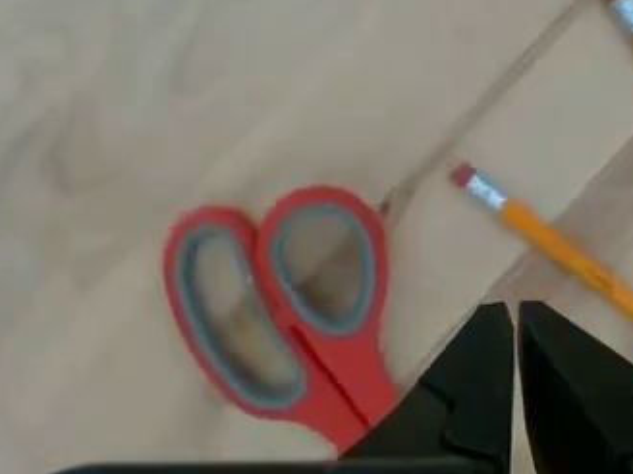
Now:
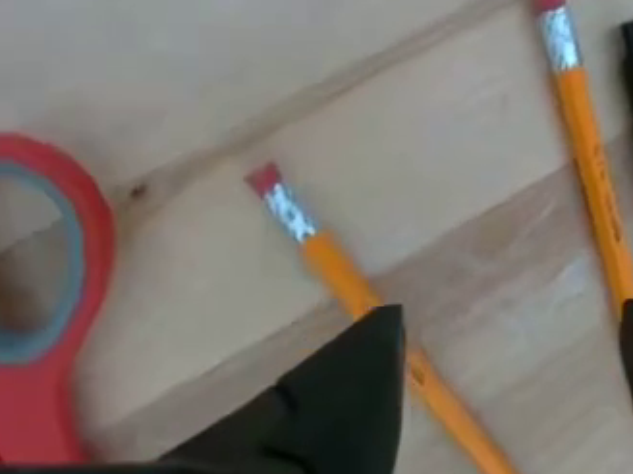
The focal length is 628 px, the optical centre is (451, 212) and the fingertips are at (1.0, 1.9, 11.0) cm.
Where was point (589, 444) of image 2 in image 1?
out of view
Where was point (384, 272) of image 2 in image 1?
[559, 217]
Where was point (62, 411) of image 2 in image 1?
[382, 363]
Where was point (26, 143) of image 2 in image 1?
[324, 187]
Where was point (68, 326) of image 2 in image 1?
[372, 303]
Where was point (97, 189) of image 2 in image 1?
[369, 210]
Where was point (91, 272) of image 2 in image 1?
[378, 263]
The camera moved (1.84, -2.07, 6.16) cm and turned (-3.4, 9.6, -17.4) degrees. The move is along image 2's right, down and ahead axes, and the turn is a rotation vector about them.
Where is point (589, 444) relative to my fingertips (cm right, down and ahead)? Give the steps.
In image 1: out of view, so can't triangulate
Estimated depth ≈ 18.5 cm
Right of the camera = (x - centre x) · depth / focal length = (589 - 451) · 18.5 / 628 = 4.1 cm
Down from the camera = (y - centre y) · depth / focal length = (444 - 212) · 18.5 / 628 = 6.8 cm
From the fingertips = (right, down, depth) - fingertips = (4.1, 6.8, 18.5) - (1.0, 1.9, 11.0) = (3.1, 4.9, 7.5) cm
Between the fingers? no
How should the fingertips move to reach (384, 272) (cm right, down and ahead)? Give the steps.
In image 1: (559, 217)
Lens distortion: small
With the camera's turn undone = (559, 217) rotated by (3.4, -9.6, 17.4) degrees = (454, 196)
Shift in y = 196 - 272 = -76 px
Pixels from centre = 196 - 212 = -16 px
Depth = (focal length · move down - pixels from centre · move ahead) / shift = (628 · (-2.07) - (-16) · 6.16) / (-76) = (-1299.96 - (-98.56)) / (-76) = -1201.4 / (-76) = 15.8 cm
Right of the camera = (x - centre x) · depth / focal length = (384 - 451) · 15.8 / 628 = -1.7 cm
Down from the camera = (y - centre y) · depth / focal length = (272 - 212) · 15.8 / 628 = 1.5 cm
From the fingertips = (right, down, depth) - fingertips = (-1.7, 1.5, 15.8) - (1.0, 1.9, 11.0) = (-2.7, -0.4, 4.8) cm
Between the fingers? no
